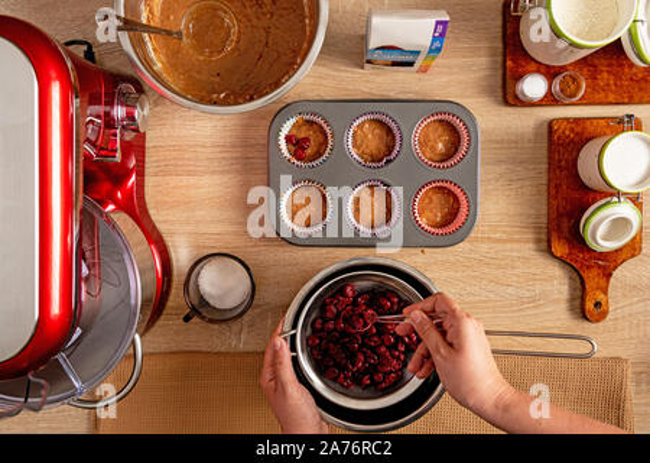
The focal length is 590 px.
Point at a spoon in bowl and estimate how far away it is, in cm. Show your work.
Position in the image: (390, 320)
Edge pixels: (356, 330), (441, 319)
Apparent span = √((441 - 356)² + (330 - 319)²) = 86 px
Physical span ≈ 10.2 cm
Distance from the camera = focal length · physical span / apparent span = 590 · 10.2 / 86 = 70.0 cm
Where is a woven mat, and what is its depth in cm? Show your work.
Position in the image: (247, 410)
Edge pixels: (96, 418), (629, 392)
Apparent span = √((629 - 96)² + (418 - 392)²) = 534 px
Physical span ≈ 68.8 cm
Distance from the camera = focal length · physical span / apparent span = 590 · 68.8 / 534 = 76.0 cm
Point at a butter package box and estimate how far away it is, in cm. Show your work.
Position in the image: (405, 39)
Edge pixels: (366, 48), (448, 28)
Apparent span = √((448 - 366)² + (48 - 28)²) = 84 px
Physical span ≈ 9.6 cm
Distance from the camera = focal length · physical span / apparent span = 590 · 9.6 / 84 = 67.4 cm
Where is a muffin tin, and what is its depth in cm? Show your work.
Position in the image: (387, 172)
Edge pixels: (269, 170), (478, 174)
Apparent span = √((478 - 269)² + (174 - 170)²) = 209 px
Physical span ≈ 26.0 cm
Distance from the camera = focal length · physical span / apparent span = 590 · 26.0 / 209 = 73.4 cm
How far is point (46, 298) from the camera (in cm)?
50.7
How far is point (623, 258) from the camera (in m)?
0.737
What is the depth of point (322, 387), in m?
0.692
